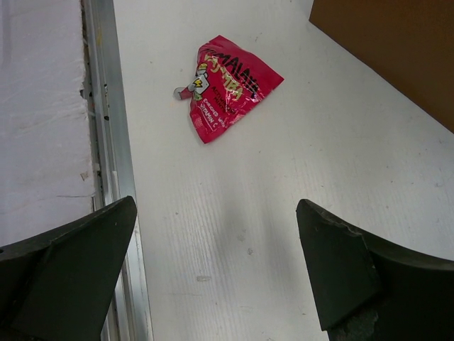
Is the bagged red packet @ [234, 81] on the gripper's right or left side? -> right
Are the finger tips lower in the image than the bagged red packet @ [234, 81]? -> yes
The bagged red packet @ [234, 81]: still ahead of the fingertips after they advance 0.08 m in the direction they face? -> yes
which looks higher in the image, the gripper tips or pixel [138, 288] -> the gripper tips
